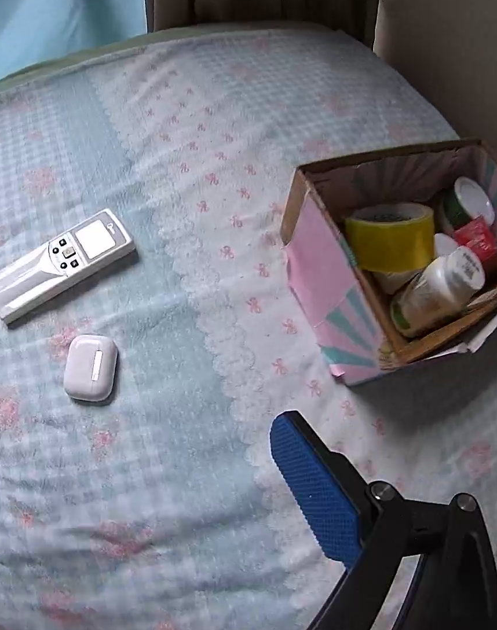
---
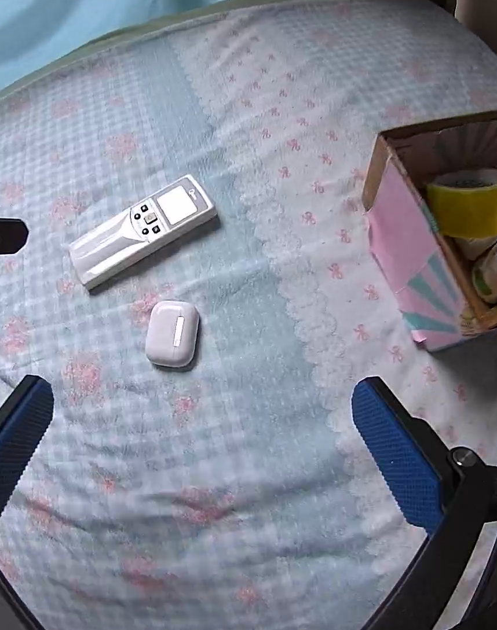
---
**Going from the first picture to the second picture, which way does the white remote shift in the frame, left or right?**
right

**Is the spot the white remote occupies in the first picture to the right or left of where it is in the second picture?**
left

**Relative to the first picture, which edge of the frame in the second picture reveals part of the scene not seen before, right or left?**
left

